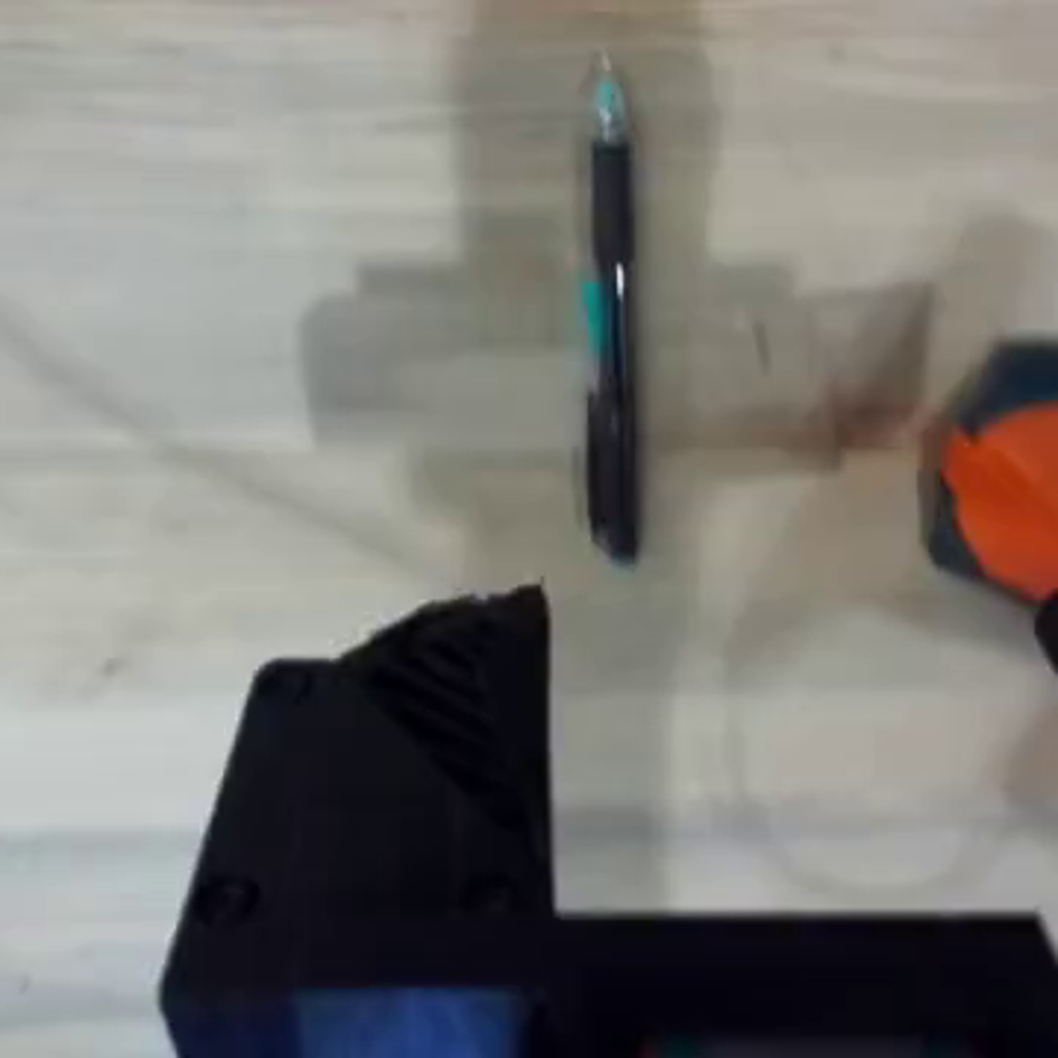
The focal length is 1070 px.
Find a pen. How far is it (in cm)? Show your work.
Position in the image: (612, 483)
Endpoints: (606, 57), (614, 559)
Size in the image = √((614 − 606)² + (559 − 57)²) = 502 px
Real size ≈ 14.9 cm
Distance = focal length × real size / size in the image = 1070 × 14.9 / 502 = 31.8 cm
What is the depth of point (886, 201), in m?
0.321
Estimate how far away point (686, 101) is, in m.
0.303
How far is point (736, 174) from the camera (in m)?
0.312
